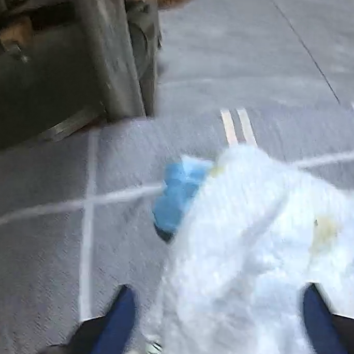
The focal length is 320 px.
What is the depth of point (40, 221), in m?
0.22
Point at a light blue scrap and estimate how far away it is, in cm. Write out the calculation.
Location: (179, 195)
Edge pixels: (155, 228), (195, 157)
Size in pixels = sqrt((195 - 155)**2 + (228 - 157)**2) = 81 px
Real size ~ 5.4 cm
Distance from the camera = focal length * real size / size in pixels = 320 * 5.4 / 81 = 21.3 cm
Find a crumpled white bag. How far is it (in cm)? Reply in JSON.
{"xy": [250, 266], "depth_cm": 14.1}
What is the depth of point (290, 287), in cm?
15.8
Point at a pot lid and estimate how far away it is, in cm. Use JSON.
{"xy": [23, 101], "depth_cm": 30.5}
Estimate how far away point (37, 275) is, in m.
0.20
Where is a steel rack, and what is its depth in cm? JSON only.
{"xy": [96, 2], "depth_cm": 17.7}
